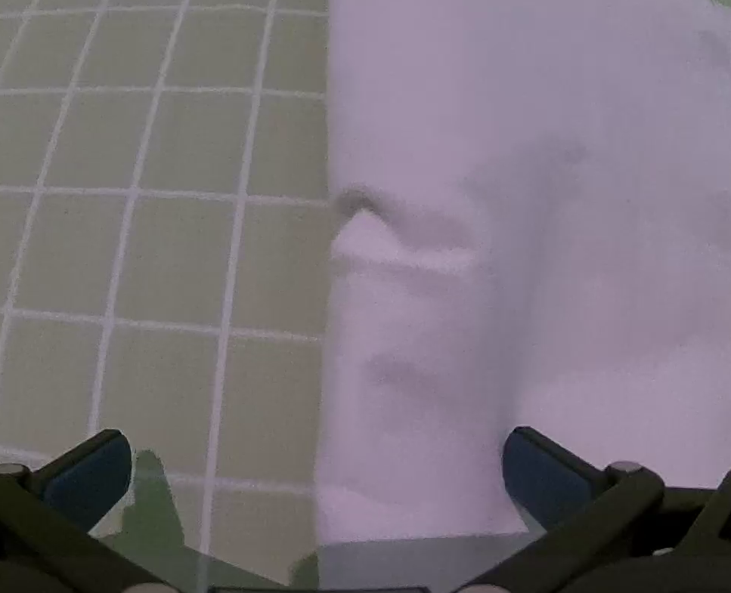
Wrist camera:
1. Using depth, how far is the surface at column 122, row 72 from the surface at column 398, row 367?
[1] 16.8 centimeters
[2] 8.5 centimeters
1
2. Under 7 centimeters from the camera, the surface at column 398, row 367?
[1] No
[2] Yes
1
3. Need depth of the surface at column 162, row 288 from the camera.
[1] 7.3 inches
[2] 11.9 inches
1
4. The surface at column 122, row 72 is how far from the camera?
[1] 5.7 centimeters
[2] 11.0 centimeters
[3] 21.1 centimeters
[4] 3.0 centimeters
3
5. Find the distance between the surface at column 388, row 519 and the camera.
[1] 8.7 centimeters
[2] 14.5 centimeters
2
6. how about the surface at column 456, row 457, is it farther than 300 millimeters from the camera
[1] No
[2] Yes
1
